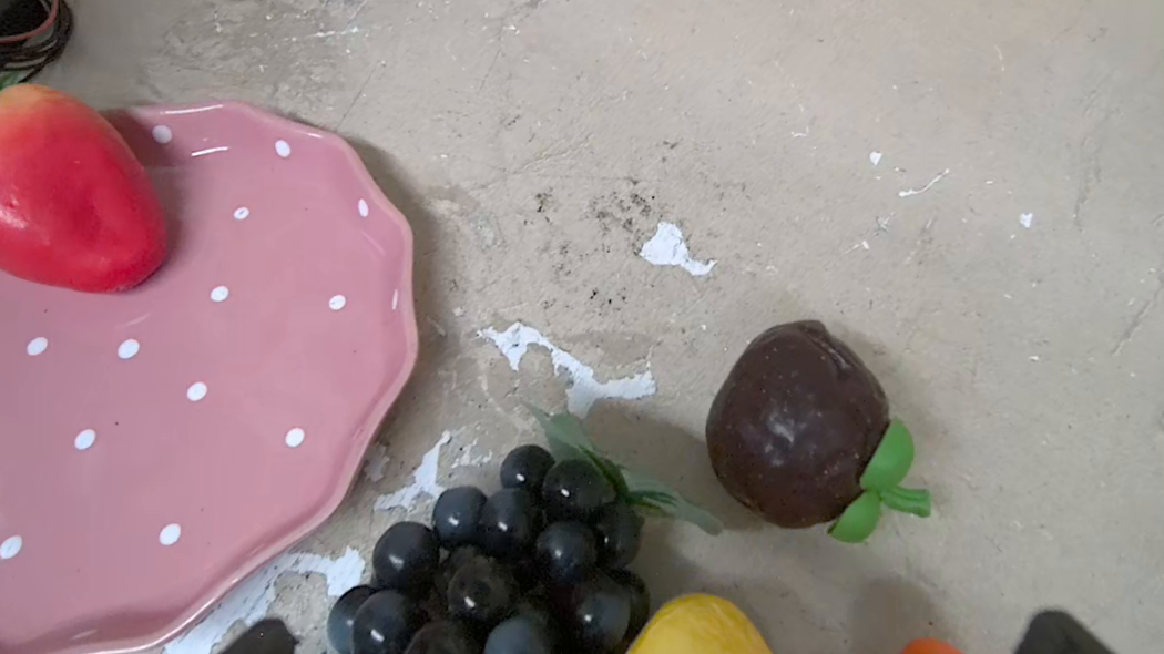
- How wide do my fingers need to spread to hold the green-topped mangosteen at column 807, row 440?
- 5.7 cm
